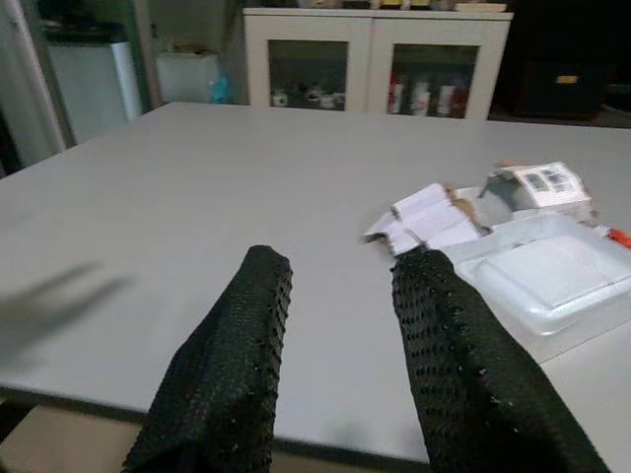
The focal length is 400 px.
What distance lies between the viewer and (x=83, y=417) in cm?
22.0

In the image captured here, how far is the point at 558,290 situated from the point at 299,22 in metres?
1.048

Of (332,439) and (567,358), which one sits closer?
(332,439)

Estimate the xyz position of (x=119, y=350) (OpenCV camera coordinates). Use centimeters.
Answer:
(-12.2, 7.6, 25.0)

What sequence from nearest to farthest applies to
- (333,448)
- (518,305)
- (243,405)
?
(243,405) < (333,448) < (518,305)

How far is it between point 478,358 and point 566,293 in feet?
0.815

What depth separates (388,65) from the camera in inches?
44.09

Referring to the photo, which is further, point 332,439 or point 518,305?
point 518,305

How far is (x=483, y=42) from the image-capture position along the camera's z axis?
1.060m

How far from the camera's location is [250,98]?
121.7 cm

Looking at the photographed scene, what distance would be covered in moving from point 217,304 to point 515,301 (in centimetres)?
23.9

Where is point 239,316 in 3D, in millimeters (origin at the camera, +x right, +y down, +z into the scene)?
(-13, 15, 68)

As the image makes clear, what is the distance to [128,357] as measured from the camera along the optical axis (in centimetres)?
24.5

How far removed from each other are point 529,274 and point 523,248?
33 mm

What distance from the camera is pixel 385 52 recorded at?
3.622 feet

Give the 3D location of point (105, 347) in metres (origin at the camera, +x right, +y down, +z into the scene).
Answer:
(-0.131, 0.074, 0.252)

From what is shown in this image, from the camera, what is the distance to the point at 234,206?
42.6cm

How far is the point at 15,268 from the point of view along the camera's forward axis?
321mm

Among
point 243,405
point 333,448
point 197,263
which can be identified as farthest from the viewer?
point 197,263

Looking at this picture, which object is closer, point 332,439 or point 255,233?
point 332,439

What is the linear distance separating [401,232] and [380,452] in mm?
196

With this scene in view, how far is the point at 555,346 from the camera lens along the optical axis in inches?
9.73

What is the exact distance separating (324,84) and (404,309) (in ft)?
4.100
